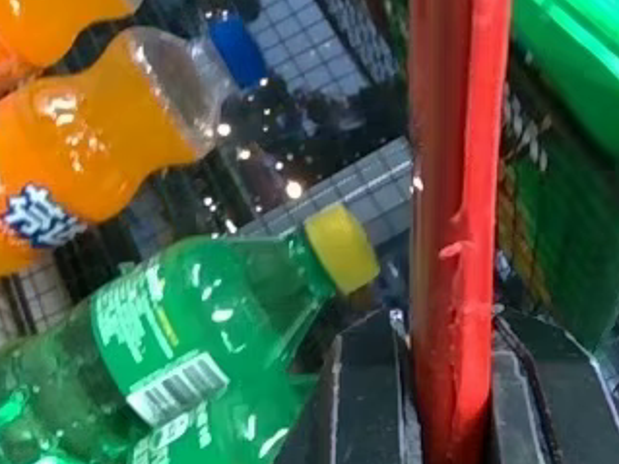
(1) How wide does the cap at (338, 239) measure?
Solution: Something like 1.7 centimetres.
